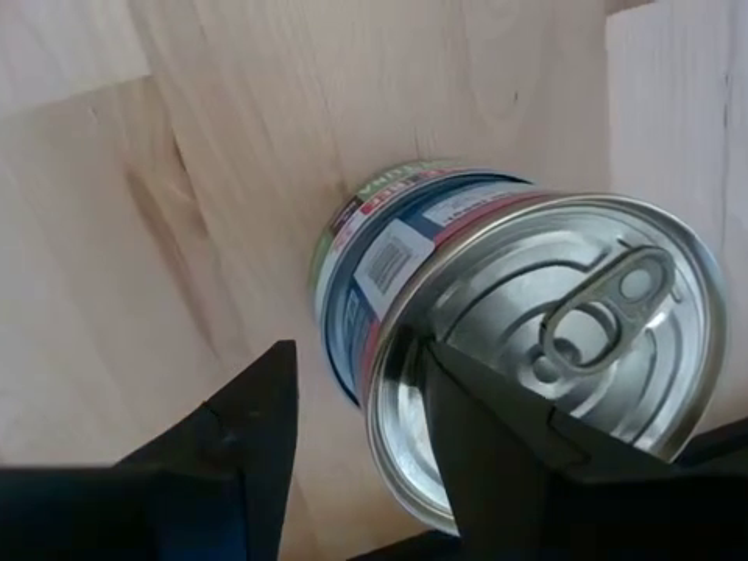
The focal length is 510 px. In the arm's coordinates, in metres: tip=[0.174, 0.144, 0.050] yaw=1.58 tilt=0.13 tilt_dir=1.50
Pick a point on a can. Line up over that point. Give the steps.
Can: pixel (561, 281)
Going straight down, the gripper lands at: (368, 368)
Error right in the image ~ 0.038 m
Error up in the image ~ 0.020 m
Image right, in the arm's axes = (cos(yaw), sin(yaw)) = (cos(1.58), sin(1.58)) = (-0.009, 1.000)
Image up, in the arm's axes = (-sin(yaw), cos(yaw)) = (-1.000, -0.009)
Move = error right * image right + error up * image up = 0.038 * (-0.009, 1.000) + 0.020 * (-1.000, -0.009) = (-0.020, 0.038) m
Goal = tip + move = (0.174, 0.144) + (-0.020, 0.038) = (0.154, 0.182) m
Distance to move = sqrt((-0.020)**2 + 0.038**2) = 0.043 m
Lined up before the move (within 0.02 m)? 0.043 >= 0.02, so no
